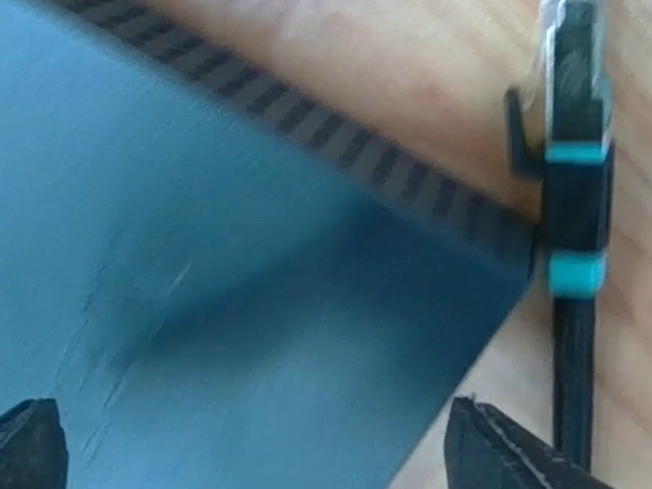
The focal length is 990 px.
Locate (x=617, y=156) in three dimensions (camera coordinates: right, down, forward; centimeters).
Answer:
(4.3, -1.3, 15.2)

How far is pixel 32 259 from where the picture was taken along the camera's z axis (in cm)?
15.2

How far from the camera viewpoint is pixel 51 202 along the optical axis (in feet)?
0.485

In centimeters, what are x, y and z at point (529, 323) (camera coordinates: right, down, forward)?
(3.3, 1.3, 16.5)

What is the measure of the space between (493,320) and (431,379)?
0.044ft

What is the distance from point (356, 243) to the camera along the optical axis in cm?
14.2

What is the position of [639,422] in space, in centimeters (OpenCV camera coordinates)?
(5.2, 3.0, 16.7)

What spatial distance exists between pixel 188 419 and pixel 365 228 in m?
0.045

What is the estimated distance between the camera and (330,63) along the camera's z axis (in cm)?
15.7

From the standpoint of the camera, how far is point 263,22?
0.157 metres

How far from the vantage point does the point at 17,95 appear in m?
0.142

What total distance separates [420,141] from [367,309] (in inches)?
1.19

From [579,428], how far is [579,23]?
2.58 inches

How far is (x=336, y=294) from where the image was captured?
145mm

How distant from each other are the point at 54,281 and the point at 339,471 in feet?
0.178

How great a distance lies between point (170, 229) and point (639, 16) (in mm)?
74

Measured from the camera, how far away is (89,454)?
164 mm

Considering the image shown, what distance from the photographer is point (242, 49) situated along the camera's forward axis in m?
0.159
